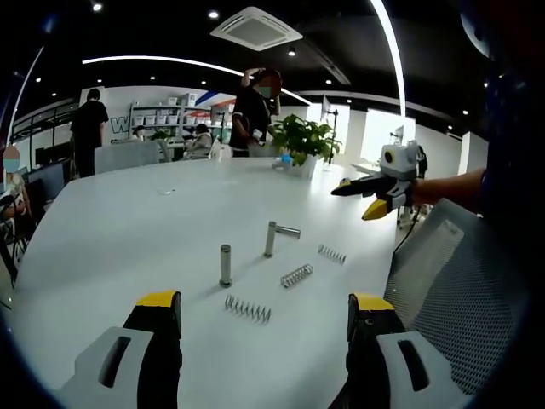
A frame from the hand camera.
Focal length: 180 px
Would you say the surface at x=123, y=279 is behind the surface at x=365, y=107, depth-wise, from the camera's view? -> no
Would you say the surface at x=324, y=313 is behind the surface at x=196, y=326, depth-wise, from the camera's view? -> yes
Would you say the surface at x=359, y=315 is behind the surface at x=280, y=316, depth-wise, from the camera's view? -> no
